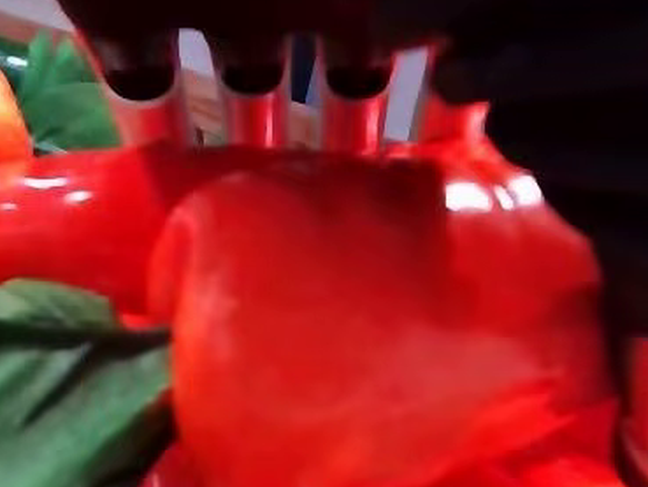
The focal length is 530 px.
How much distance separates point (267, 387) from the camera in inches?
2.77

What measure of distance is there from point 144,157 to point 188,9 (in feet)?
0.103

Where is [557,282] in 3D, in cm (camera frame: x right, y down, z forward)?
(3.4, 0.6, 7.7)

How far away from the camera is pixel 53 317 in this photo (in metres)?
0.083

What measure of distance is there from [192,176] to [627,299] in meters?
0.075

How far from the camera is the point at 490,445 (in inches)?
2.96

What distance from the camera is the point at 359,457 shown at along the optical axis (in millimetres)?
71

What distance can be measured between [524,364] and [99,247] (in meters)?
0.072

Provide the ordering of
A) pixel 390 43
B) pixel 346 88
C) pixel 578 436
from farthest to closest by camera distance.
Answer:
pixel 346 88, pixel 578 436, pixel 390 43

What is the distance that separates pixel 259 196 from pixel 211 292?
1.7 centimetres

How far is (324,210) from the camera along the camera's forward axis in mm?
82

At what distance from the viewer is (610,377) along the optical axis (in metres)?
0.076

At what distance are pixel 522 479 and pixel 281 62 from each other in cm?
10.3

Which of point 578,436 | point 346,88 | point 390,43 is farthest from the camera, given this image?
point 346,88

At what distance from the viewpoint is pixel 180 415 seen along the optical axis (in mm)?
74

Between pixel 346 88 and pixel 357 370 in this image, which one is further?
pixel 346 88

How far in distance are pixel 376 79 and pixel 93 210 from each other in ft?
0.240

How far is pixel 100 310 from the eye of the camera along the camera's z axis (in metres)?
0.089

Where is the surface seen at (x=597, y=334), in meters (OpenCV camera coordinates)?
(0.039, 0.013, 0.075)

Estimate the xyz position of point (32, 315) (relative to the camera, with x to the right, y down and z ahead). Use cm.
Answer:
(-4.6, 1.1, 8.2)

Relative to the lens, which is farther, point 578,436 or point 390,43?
point 578,436

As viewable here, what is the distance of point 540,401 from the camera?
0.074 metres
